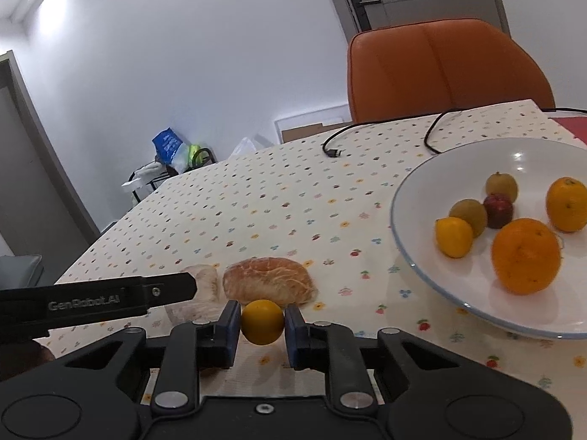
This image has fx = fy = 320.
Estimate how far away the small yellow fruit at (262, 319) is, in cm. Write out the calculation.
Actual size: about 1.9 cm
Opposite edges: (262, 299), (262, 345)
Size in the image = 345 - 299 = 46 px
Distance from the camera = focal length * actual size / size in the image = 320 * 1.9 / 46 = 13.2 cm
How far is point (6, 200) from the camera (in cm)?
187.7
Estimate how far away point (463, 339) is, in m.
0.13
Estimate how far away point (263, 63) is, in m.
1.55
